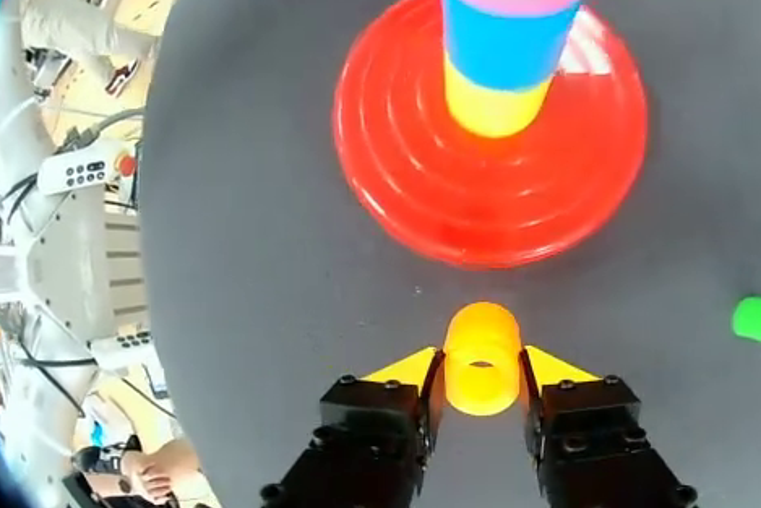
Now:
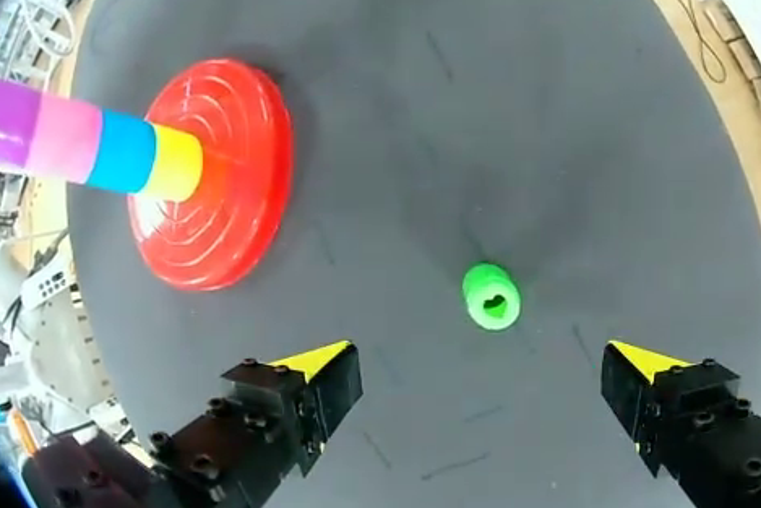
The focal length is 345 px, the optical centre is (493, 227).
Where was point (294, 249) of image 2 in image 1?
[626, 245]
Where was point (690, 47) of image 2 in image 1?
out of view
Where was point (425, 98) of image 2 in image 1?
[747, 146]
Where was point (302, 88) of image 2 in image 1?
[651, 79]
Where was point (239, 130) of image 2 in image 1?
[613, 89]
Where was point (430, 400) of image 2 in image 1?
[686, 413]
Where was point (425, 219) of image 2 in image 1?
[737, 250]
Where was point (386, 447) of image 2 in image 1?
hidden
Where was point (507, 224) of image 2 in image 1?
out of view
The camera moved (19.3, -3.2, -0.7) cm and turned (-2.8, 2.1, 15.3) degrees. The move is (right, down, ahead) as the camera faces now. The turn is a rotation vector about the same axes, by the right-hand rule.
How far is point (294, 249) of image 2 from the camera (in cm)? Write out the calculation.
Same point in image 1: (626, 245)
Lens distortion: too large to triangulate
Depth ≈ 19.2 cm
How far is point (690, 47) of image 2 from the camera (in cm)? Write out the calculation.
Same point in image 1: out of view, so can't triangulate
Depth ≈ 100.4 cm
